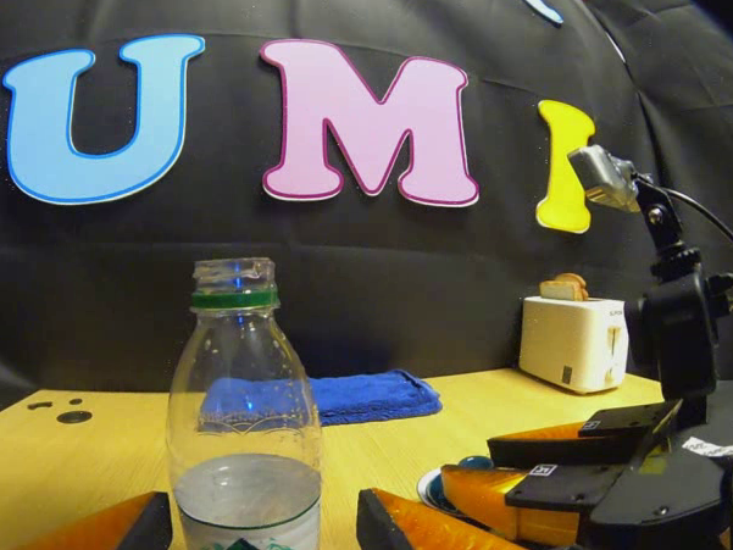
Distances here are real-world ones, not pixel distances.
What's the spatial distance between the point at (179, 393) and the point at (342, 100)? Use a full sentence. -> The straight-line distance between the point at (179, 393) and the point at (342, 100) is 532 millimeters.
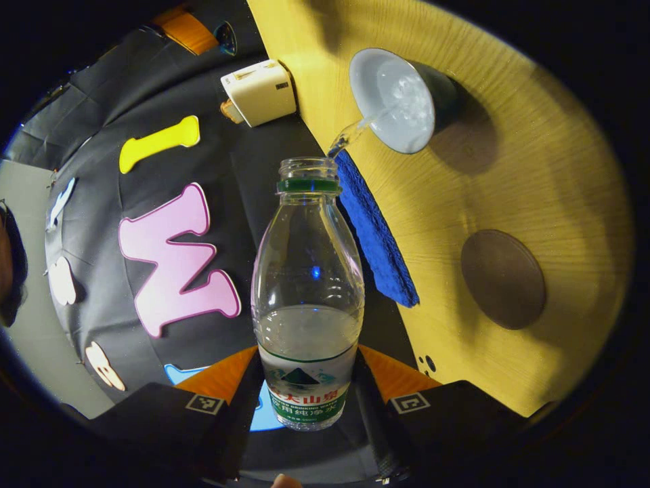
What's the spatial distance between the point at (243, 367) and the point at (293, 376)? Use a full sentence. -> The straight-line distance between the point at (243, 367) and the point at (293, 376) is 32 millimeters.
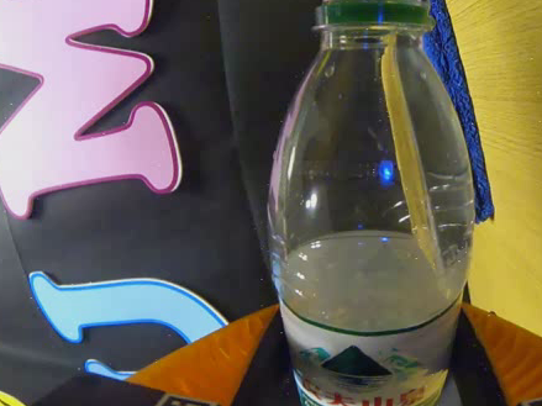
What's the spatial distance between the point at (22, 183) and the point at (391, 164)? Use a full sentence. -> The straight-line distance between the point at (22, 183) and the point at (391, 164) is 520 millimeters.
